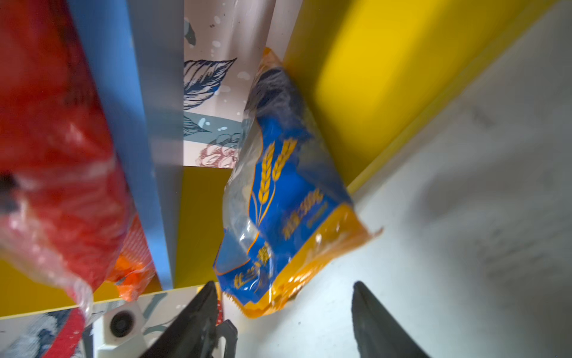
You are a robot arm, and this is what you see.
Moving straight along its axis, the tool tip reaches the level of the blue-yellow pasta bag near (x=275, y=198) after 4 centimetres.
